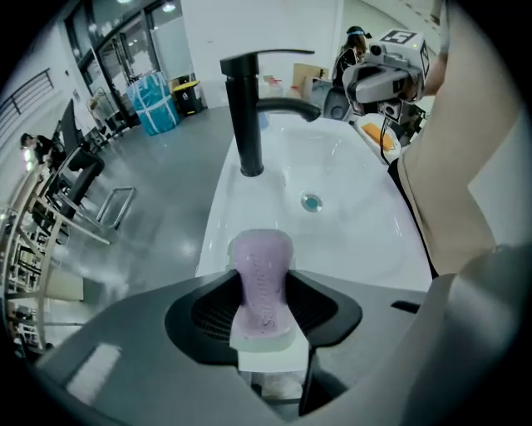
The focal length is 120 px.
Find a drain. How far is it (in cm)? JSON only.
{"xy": [312, 201], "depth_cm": 30.9}
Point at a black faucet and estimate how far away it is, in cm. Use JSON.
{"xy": [246, 109], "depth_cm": 12.9}
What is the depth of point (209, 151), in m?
1.130
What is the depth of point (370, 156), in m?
0.273
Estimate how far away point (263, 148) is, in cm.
26.6
